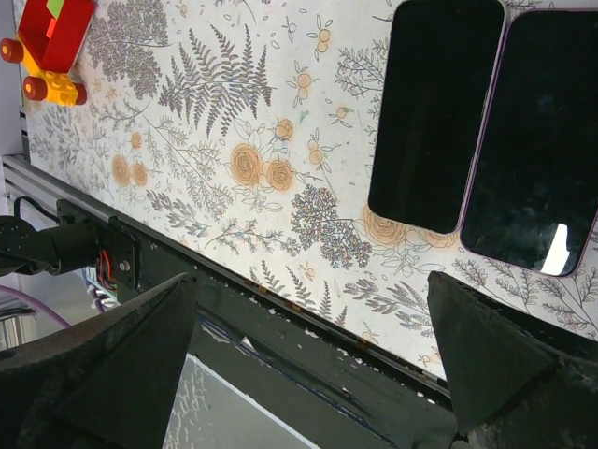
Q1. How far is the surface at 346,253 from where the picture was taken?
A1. 33.5 cm

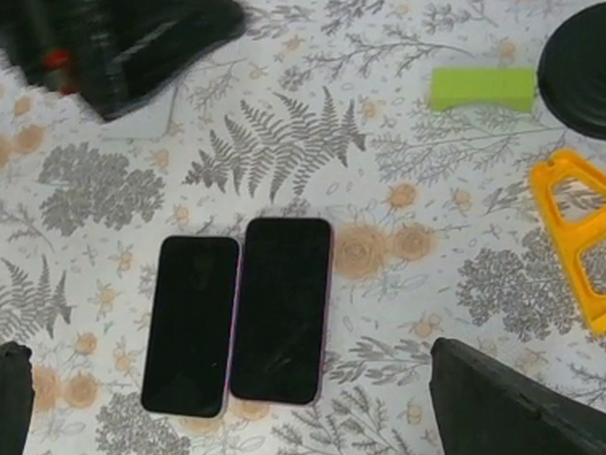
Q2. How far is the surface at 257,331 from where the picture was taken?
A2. 53.6 cm

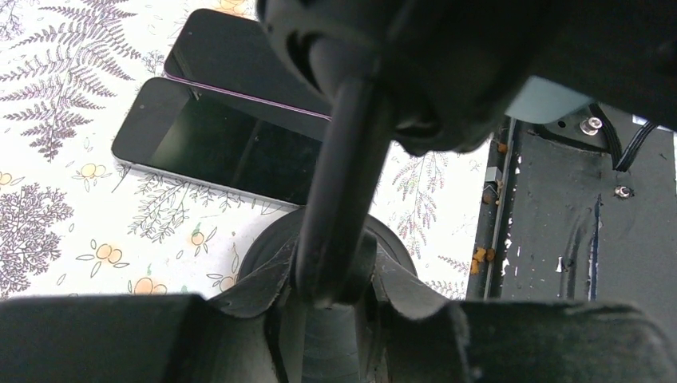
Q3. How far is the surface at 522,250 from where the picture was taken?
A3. 23.4 cm

